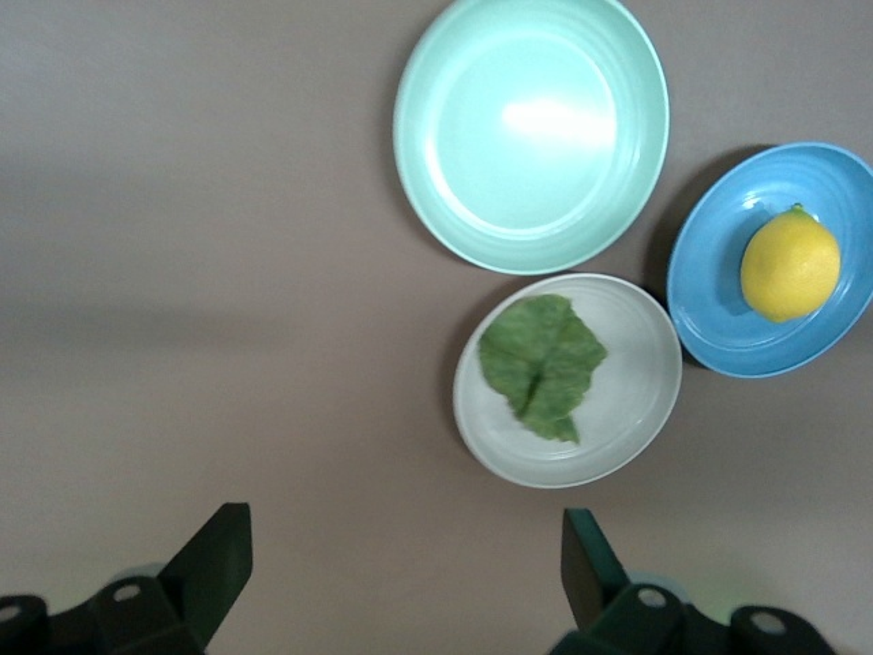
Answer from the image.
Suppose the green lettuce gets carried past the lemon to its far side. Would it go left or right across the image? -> right
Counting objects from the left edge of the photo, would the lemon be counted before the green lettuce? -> no
